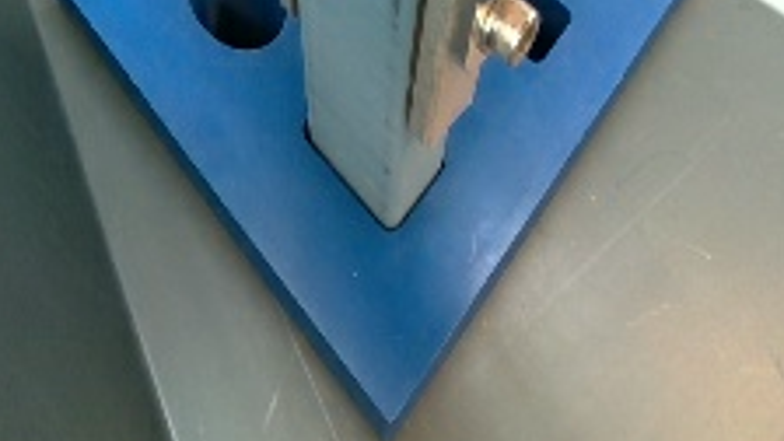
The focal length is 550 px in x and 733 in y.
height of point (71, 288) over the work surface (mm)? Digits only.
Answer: 25
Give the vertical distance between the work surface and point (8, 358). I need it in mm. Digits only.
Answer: 56
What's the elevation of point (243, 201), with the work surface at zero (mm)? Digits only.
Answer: 50
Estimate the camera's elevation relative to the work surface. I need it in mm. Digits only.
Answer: 210
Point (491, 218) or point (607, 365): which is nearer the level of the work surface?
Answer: point (607, 365)
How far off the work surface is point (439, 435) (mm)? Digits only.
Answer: 0
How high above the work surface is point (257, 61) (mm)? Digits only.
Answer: 51
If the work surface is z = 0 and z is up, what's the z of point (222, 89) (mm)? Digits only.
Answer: 51
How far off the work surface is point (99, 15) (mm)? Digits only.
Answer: 50
